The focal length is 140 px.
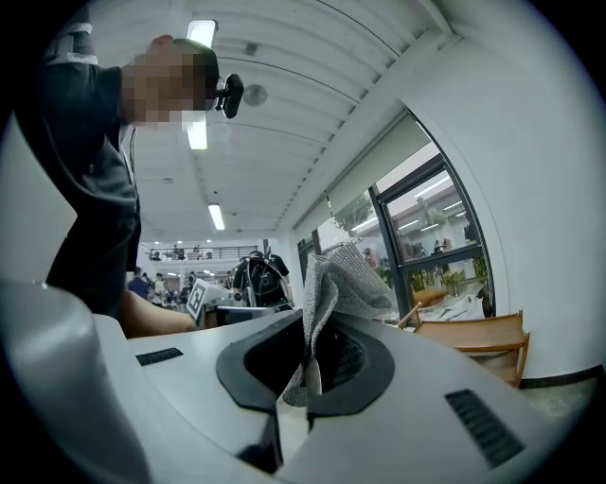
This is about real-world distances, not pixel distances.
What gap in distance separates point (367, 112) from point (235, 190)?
7.813ft

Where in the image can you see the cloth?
(333, 282)

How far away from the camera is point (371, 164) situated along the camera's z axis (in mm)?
1547

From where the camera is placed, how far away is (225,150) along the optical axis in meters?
1.57

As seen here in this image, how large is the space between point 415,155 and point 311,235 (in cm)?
233.0

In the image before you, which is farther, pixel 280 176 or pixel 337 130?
pixel 280 176

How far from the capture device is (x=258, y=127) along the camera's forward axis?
139.4 cm

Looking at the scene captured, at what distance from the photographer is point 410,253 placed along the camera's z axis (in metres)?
1.30

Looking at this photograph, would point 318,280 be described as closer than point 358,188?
Yes

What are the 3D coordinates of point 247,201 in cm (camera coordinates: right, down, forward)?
(-128.8, -81.0, 280.8)

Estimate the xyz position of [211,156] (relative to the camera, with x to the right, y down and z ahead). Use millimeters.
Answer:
(-1335, -1153, 1571)

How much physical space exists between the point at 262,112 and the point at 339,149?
1.05 metres

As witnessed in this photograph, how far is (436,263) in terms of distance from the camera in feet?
3.35

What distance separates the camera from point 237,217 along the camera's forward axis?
10.851 ft

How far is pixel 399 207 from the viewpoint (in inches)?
54.91

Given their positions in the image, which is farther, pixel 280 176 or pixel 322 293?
pixel 280 176

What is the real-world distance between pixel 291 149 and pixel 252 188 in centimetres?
105.9

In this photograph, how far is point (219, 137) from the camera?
135.7 centimetres
